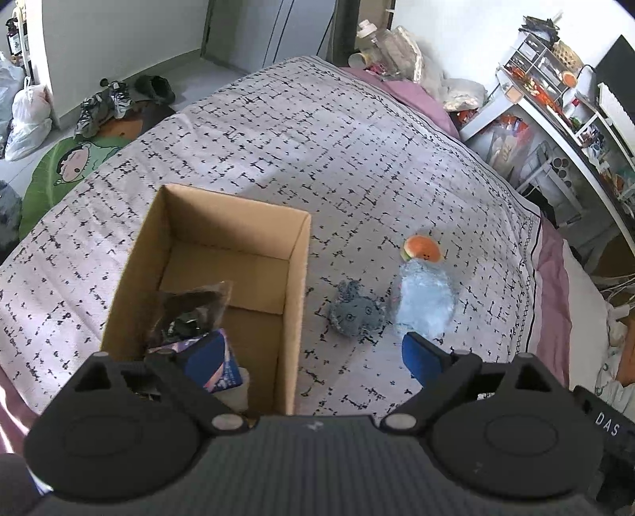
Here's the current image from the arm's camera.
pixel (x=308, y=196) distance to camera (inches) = 16.5
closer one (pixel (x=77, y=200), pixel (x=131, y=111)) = pixel (x=77, y=200)
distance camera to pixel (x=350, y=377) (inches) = 12.1
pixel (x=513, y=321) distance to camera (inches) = 16.7
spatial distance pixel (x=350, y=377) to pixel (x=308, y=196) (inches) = 10.0
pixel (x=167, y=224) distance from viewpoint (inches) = 11.5
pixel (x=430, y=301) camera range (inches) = 11.7
